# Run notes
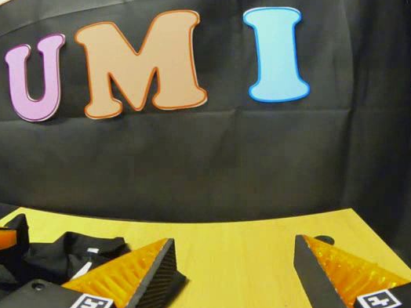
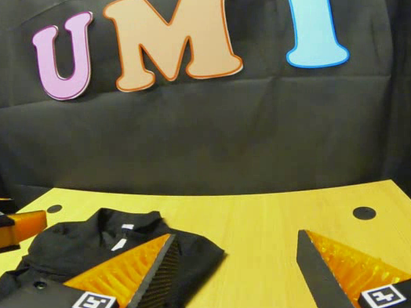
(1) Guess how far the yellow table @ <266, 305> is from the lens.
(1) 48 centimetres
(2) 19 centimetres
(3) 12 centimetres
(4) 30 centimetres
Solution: 4
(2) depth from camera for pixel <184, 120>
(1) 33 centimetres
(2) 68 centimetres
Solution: 2
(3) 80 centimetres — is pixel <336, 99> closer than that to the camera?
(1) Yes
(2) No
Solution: 1
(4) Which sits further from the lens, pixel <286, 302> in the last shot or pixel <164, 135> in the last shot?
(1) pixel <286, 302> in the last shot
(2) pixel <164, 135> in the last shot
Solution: 2
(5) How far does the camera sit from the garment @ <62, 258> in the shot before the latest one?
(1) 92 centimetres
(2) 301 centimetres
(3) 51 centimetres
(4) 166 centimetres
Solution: 3
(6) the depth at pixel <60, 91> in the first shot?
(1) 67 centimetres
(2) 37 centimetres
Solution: 1
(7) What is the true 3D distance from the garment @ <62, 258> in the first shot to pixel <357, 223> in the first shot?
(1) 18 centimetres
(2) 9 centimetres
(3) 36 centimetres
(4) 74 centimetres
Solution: 4
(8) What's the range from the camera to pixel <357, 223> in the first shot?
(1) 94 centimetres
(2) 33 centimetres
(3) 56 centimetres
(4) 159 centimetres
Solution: 3
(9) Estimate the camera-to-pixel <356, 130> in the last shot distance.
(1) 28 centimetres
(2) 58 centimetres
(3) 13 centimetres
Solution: 2
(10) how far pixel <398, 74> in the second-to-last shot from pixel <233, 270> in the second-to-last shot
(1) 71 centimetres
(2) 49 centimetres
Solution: 1
